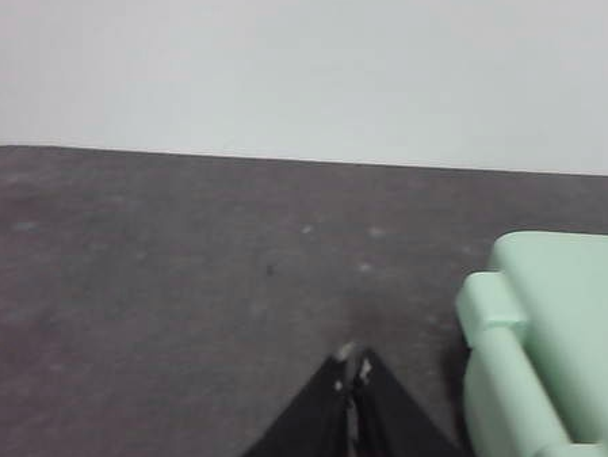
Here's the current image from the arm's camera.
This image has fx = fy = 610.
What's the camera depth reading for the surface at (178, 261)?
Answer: 489 millimeters
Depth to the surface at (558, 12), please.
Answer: 652 millimeters
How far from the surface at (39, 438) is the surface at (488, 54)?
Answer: 573 millimeters
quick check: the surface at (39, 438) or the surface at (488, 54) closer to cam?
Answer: the surface at (39, 438)
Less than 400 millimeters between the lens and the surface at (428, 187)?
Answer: no
